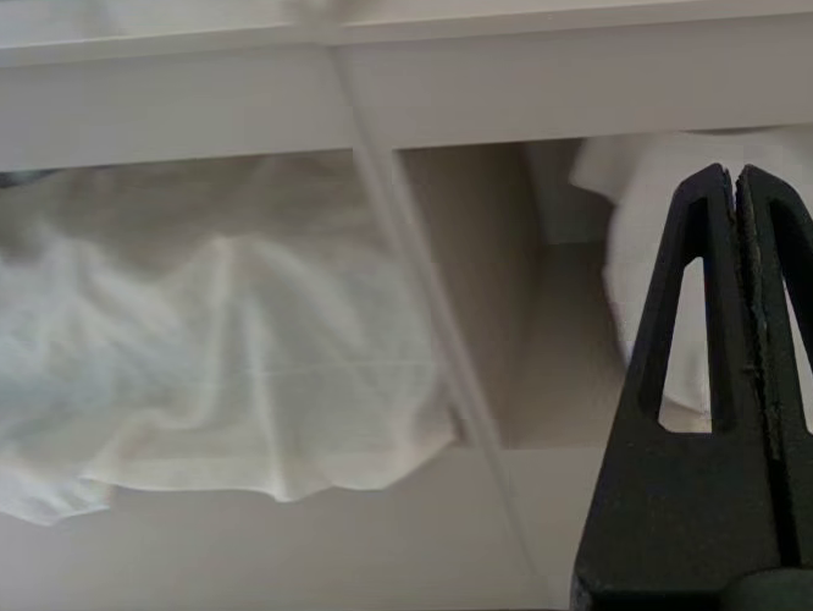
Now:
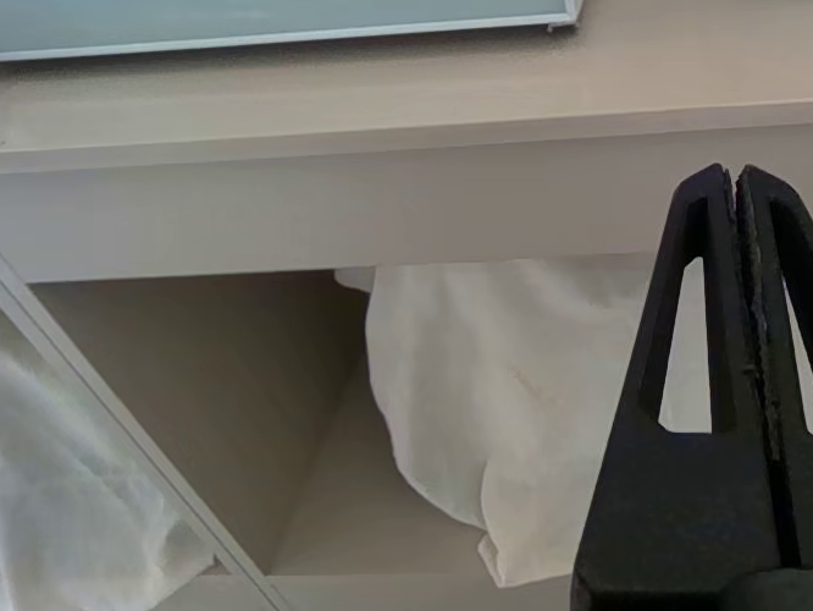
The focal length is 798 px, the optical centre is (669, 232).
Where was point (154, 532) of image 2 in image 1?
[400, 411]
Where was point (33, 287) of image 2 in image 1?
[398, 153]
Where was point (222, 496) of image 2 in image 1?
[481, 369]
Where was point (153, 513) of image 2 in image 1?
[397, 395]
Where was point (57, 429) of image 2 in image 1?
[320, 317]
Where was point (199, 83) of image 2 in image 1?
out of view
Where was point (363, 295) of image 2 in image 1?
[543, 219]
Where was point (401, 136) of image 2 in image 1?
[769, 2]
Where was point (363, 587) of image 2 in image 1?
[587, 460]
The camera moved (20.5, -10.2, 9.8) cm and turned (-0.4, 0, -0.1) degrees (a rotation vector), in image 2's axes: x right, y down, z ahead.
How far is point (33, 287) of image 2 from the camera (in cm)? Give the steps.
Match in image 1: (398, 153)
Lens distortion: small
Corrected for the turn = (398, 153) rotated by (0.4, 0, 0.1) degrees = (398, 147)
Shift in x = 398 - 33 = 365 px
Pixels from centre = 398 - 669 = -271 px
Depth = (focal length · move right - pixels from centre · move ahead) / shift = (798 · 20.5 - (-271) · 9.8) / 365 = (16359 - (-2655.8)) / 365 = 19014.8 / 365 = 52.1 cm
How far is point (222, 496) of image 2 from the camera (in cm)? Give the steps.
Match in image 1: (481, 369)
Lens distortion: small
Corrected for the turn = (481, 369) rotated by (0.4, 0, 0.1) degrees = (481, 363)
Shift in x = 481 - 222 = 259 px
Pixels from centre = 481 - 669 = -188 px
Depth = (focal length · move right - pixels from centre · move ahead) / shift = (798 · 20.5 - (-188) · 9.8) / 259 = (16359 - (-1842.4)) / 259 = 18201.4 / 259 = 70.3 cm
